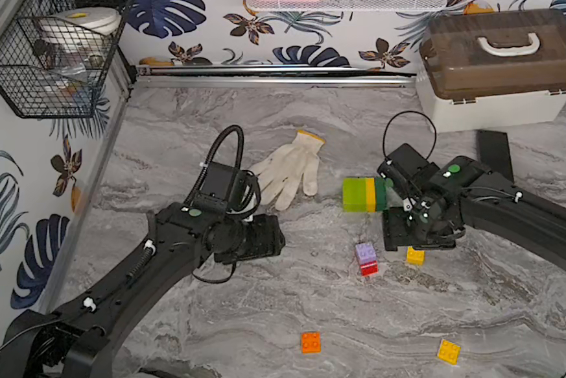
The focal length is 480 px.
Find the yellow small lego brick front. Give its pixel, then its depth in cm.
(448, 351), 82.8 cm
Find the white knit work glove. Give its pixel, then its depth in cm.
(278, 176), 105.3 cm
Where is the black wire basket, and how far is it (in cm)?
(51, 36), 81.8 cm
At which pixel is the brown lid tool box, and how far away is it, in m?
(473, 54), 1.014 m
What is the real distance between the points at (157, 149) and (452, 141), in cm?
68.3
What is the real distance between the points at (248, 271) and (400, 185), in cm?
38.8
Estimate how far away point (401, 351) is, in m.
0.836
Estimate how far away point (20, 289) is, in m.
0.866
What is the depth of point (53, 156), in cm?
97.7
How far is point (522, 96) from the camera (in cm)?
103.8
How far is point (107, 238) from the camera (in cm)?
97.0
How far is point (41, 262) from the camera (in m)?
0.934
